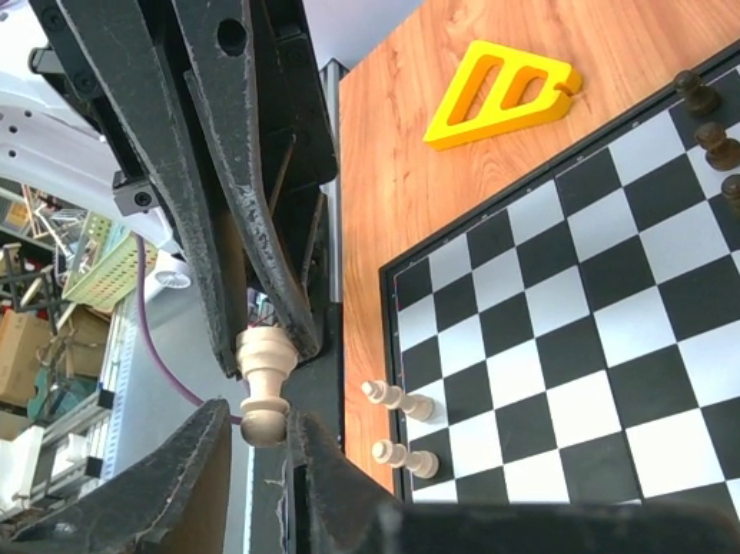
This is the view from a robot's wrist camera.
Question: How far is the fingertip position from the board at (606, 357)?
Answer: My estimate: 261 millimeters.

